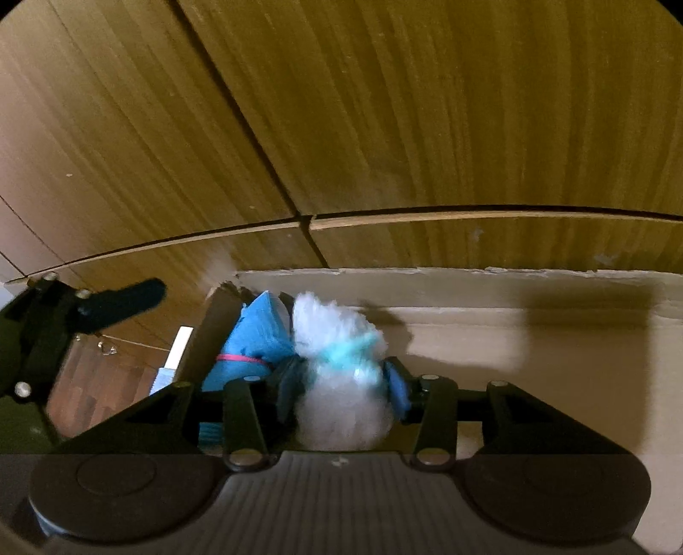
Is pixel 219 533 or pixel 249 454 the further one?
pixel 249 454

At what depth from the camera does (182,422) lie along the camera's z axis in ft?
0.21

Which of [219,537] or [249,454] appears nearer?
[219,537]

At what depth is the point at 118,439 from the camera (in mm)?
51

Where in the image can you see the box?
(512, 294)

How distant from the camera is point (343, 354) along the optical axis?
118mm

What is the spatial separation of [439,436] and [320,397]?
0.06 metres

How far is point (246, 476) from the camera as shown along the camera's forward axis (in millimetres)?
50

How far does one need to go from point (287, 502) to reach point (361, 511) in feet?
0.04

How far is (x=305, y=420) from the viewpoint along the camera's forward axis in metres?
0.11

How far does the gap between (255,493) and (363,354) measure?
7.9cm

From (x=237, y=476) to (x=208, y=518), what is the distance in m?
0.01

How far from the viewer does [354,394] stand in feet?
0.36

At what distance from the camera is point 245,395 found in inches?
3.19

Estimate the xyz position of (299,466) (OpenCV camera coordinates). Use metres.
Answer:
(-0.008, 0.035, 0.054)

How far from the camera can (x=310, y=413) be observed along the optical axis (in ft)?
0.36

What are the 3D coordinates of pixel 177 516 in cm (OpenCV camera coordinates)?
(-2.8, 3.8, 3.7)
